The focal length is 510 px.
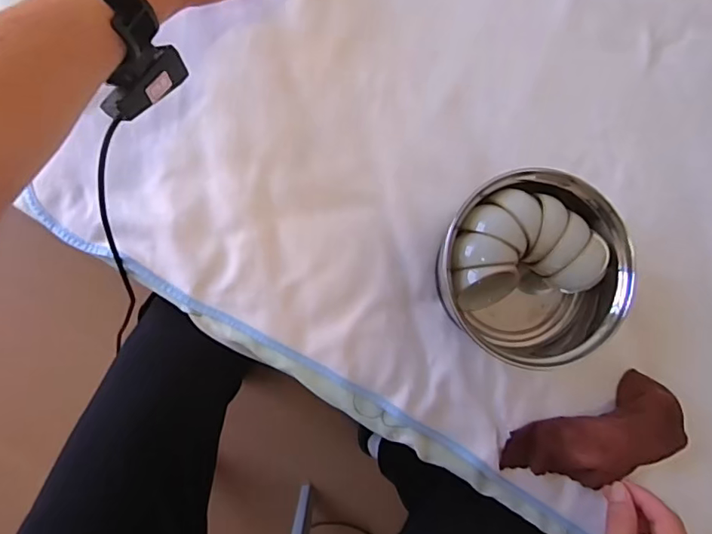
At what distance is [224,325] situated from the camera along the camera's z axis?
0.480m

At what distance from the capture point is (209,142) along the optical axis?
0.477 meters

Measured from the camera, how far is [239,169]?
1.569 ft

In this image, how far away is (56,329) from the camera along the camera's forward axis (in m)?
1.068

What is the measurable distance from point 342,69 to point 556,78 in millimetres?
215

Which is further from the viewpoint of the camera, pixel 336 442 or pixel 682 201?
pixel 336 442

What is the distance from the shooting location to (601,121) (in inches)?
20.62

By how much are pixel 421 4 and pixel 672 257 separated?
362mm

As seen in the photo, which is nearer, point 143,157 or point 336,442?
point 143,157

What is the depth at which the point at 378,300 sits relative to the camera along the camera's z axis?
0.486m

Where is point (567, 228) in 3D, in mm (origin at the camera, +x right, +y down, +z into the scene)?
(177, -32, 429)

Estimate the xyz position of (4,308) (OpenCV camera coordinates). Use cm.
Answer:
(-68.2, 8.0, 99.3)

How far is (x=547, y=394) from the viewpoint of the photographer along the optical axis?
20.11 inches

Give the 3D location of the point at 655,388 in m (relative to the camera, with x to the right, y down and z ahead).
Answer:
(0.286, 0.116, 0.489)

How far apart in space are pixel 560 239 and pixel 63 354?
1047mm

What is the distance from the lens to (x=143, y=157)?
0.467 m

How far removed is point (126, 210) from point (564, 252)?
38.8cm

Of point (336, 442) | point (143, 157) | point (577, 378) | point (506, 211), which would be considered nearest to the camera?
point (506, 211)

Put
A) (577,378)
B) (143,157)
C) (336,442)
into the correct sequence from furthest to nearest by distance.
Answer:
1. (336,442)
2. (577,378)
3. (143,157)

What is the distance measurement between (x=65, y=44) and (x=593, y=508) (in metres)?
0.595

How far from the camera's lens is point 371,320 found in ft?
1.591

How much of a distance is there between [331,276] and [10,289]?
2.724 feet

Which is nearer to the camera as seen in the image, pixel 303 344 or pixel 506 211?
pixel 506 211
